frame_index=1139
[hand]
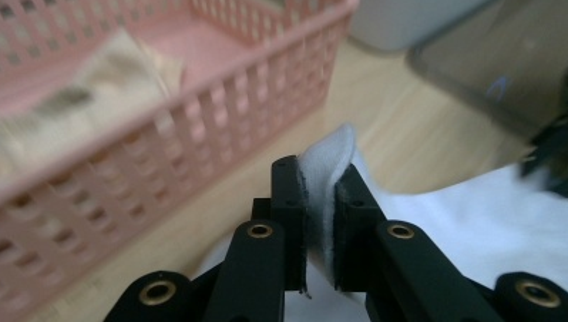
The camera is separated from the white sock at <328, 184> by 9.2 cm.
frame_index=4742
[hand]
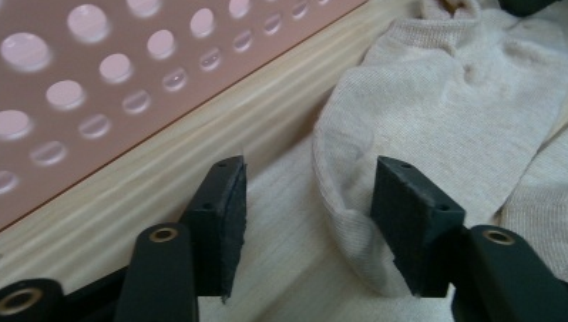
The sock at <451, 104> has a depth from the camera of 12.0 cm.
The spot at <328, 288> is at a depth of 10.1 cm.
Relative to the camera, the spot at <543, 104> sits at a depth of 11.9 cm.
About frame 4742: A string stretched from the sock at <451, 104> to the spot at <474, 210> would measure 4.5 cm.
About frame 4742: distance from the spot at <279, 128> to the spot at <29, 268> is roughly 9.9 cm
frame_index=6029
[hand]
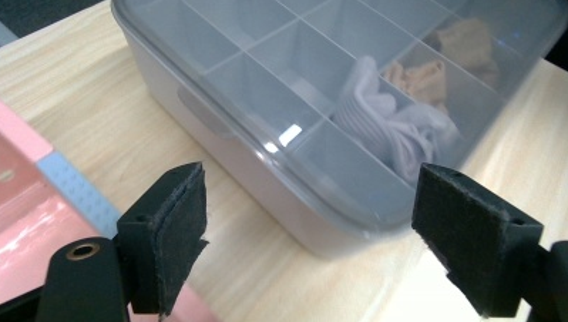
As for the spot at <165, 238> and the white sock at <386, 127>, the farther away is the white sock at <386, 127>.
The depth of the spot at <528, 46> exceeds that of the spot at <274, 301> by 6.2 cm.
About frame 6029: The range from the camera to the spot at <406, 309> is 20.5 cm.
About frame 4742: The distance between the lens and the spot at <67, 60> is 7.8 cm.
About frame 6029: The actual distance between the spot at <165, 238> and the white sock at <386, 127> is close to 15.3 cm.
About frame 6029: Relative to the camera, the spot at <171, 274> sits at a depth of 7.3 cm.
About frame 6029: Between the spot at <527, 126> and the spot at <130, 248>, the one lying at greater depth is the spot at <527, 126>.
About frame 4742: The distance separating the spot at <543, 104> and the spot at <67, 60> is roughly 16.0 cm.
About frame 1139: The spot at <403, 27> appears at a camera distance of 27.2 cm.
